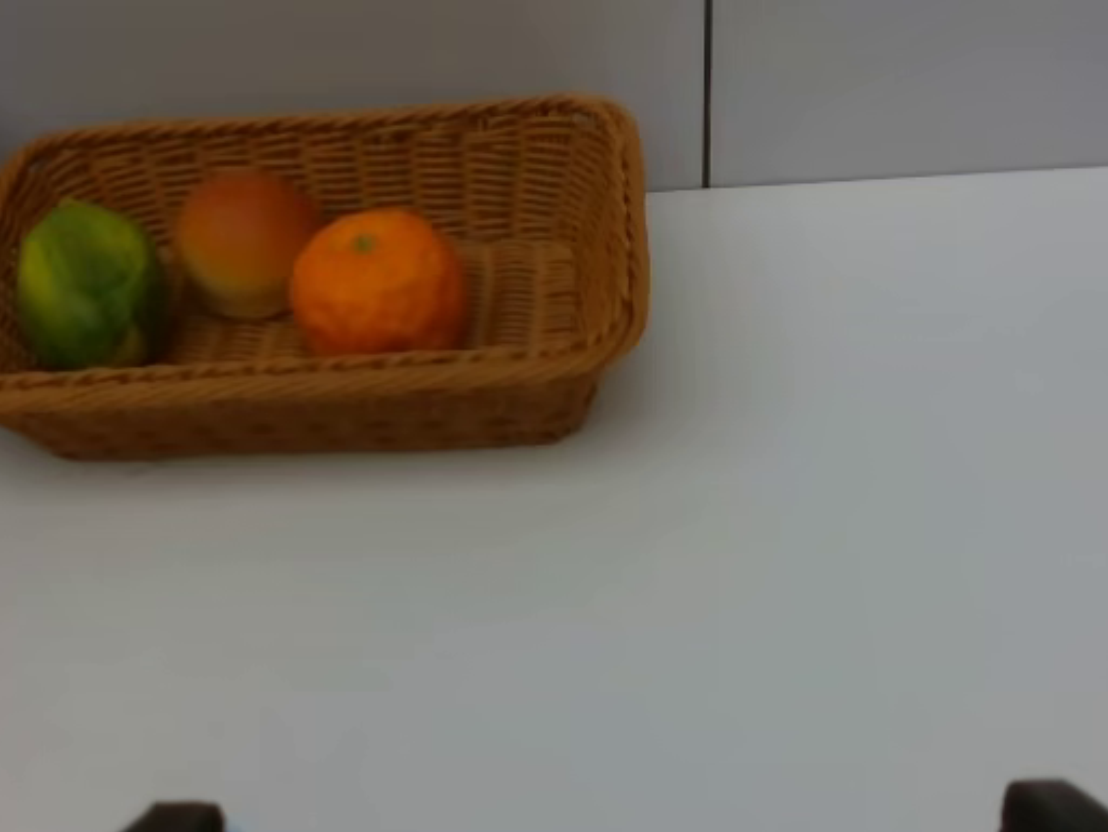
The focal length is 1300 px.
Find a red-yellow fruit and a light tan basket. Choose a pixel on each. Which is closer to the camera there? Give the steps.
Red-yellow fruit: pixel (240, 232), depth: about 59.0 cm
Light tan basket: pixel (309, 403), depth: about 51.0 cm
Comparison: 51.0 < 59.0
Answer: light tan basket
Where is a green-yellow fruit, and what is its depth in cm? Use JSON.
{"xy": [87, 284], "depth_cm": 53.9}
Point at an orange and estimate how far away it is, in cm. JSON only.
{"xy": [379, 284], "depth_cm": 53.5}
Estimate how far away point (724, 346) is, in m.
0.591
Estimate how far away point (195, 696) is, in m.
0.474
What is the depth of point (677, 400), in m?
0.567
